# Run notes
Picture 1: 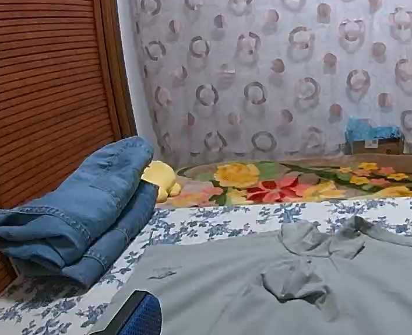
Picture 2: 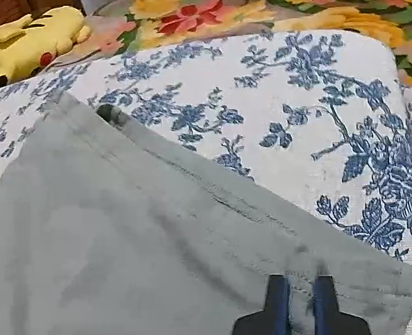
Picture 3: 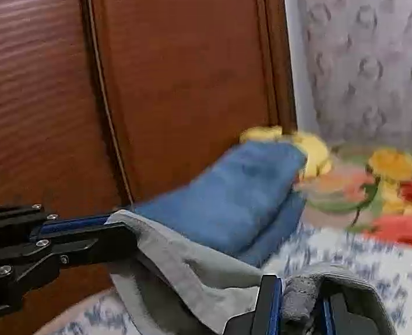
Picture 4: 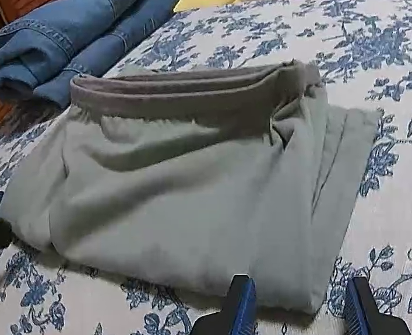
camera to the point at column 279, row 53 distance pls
27.1 cm.
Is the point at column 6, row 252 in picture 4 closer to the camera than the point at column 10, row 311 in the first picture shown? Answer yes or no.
Yes.
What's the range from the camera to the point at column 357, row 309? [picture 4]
9.1 cm.
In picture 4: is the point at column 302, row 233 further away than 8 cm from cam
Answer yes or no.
Yes.
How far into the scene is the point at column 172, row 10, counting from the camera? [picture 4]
46.1 cm.
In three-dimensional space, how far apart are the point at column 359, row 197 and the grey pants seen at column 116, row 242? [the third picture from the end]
11.3 cm.
